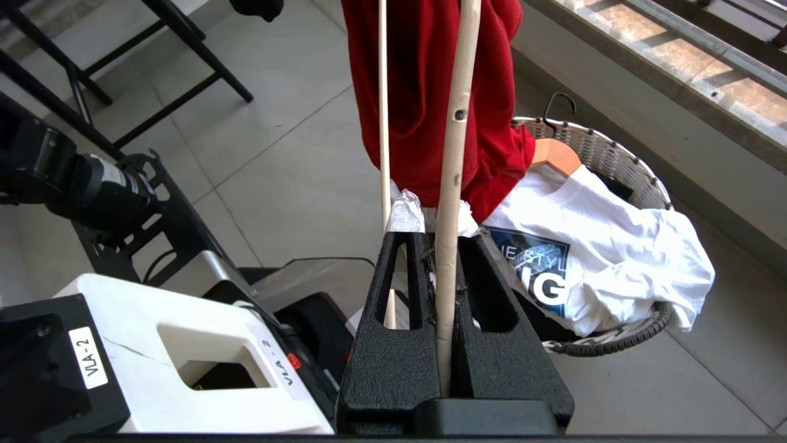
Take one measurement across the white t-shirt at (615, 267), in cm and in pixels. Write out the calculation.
Actual span: about 29.7 cm
Edges: (495, 209), (700, 309)
Apparent span = sqrt((700 - 495)^2 + (309 - 209)^2) = 228 px
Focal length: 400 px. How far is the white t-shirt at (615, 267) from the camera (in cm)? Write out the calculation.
Distance = focal length * actual span / apparent span = 400 * 29.7 / 228 = 52.1 cm
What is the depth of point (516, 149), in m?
0.53
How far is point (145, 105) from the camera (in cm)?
130.9
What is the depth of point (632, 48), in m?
0.72
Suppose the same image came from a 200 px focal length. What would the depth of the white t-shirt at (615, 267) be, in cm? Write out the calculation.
Distance = focal length * actual span / apparent span = 200 * 29.7 / 228 = 26.1 cm
